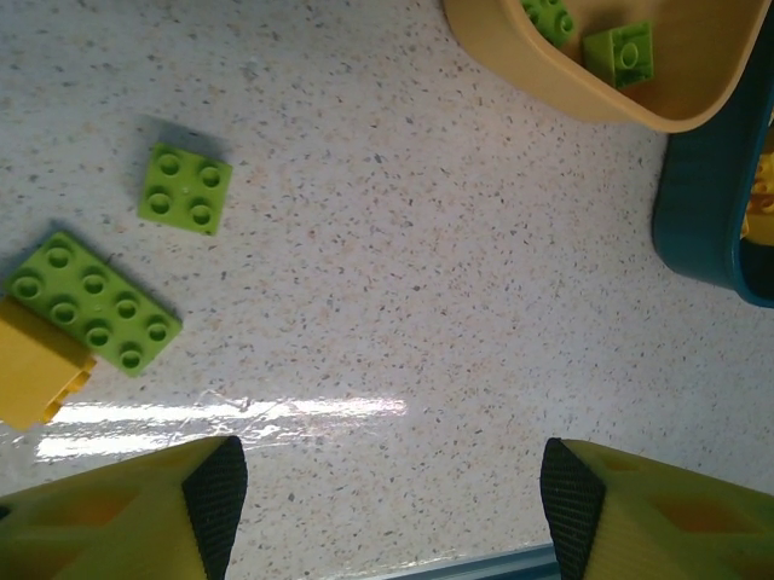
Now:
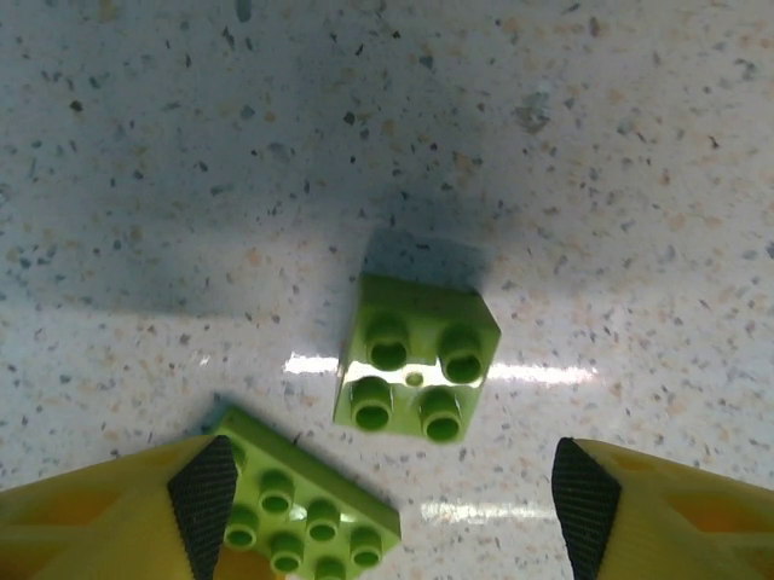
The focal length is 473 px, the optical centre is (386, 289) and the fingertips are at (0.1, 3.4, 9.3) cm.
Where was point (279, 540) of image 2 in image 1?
[94, 322]
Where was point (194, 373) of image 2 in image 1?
[37, 203]
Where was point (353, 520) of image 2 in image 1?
[149, 309]
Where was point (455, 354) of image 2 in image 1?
[206, 172]
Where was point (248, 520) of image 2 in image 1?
[72, 301]
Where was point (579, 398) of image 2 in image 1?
[292, 239]
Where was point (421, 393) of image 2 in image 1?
[189, 199]
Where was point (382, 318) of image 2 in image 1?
[166, 152]
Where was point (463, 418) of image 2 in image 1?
[213, 216]
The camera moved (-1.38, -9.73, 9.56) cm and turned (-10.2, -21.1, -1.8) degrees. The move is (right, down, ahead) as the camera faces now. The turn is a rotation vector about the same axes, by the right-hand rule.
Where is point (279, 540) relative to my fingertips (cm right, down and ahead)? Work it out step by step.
Same point in image 1: (94, 322)
Lens distortion: small
Corrected for the turn = (94, 322) rotated by (10.2, 21.1, 1.8) degrees = (298, 232)
Disparity in y = 232 - 540 = -308 px
Pixels from centre = 232 - 289 = -57 px
Depth = (focal length · move down - pixels from centre · move ahead) / disparity = (473 · (-9.73) - (-57) · 9.56) / (-308) = (-4602.29 - (-544.92)) / (-308) = -4057.37 / (-308) = 13.2 cm
Right of the camera = (x - centre x) · depth / focal length = (279 - 386) · 13.2 / 473 = -3.0 cm
Down from the camera = (y - centre y) · depth / focal length = (540 - 289) · 13.2 / 473 = 7.0 cm
Offset = (right, down, depth) - fingertips = (-3.0, 7.0, 13.2) - (0.1, 3.4, 9.3) = (-3.1, 3.6, 3.9) cm
Between the fingers? no
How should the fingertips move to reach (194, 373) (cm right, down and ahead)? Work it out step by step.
Same point in image 1: (37, 203)
Lens distortion: small
Corrected for the turn = (37, 203) rotated by (10.2, 21.1, 1.8) degrees = (251, 127)
Disparity in y = 127 - 373 = -246 px
Pixels from centre = 127 - 289 = -162 px
Depth = (focal length · move down - pixels from centre · move ahead) / disparity = (473 · (-9.73) - (-162) · 9.56) / (-246) = (-4602.29 - (-1548.72)) / (-246) = -3053.57 / (-246) = 12.4 cm
Right of the camera = (x - centre x) · depth / focal length = (194 - 386) · 12.4 / 473 = -5.0 cm
Down from the camera = (y - centre y) · depth / focal length = (373 - 289) · 12.4 / 473 = 2.2 cm
Offset = (right, down, depth) - fingertips = (-5.0, 2.2, 12.4) - (0.1, 3.4, 9.3) = (-5.1, -1.2, 3.1) cm
Between the fingers? no
